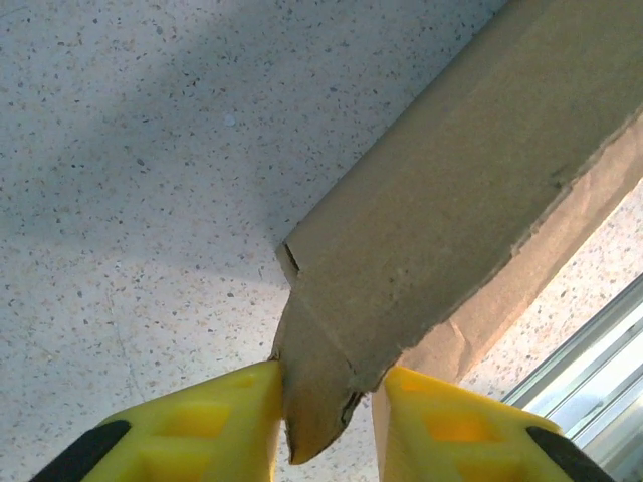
distance camera to pixel (258, 379): 8.0 centimeters
depth gap pixel (575, 383) vs pixel (92, 278): 4.2 centimeters
depth at pixel (548, 304): 29.2 centimeters
camera-to-pixel (187, 214) distance: 25.9 centimeters
spatial distance pixel (258, 379) to pixel (575, 383): 31.0 centimeters
camera range to pixel (137, 155): 25.3 centimeters
estimated depth of pixel (343, 451): 28.0 centimeters
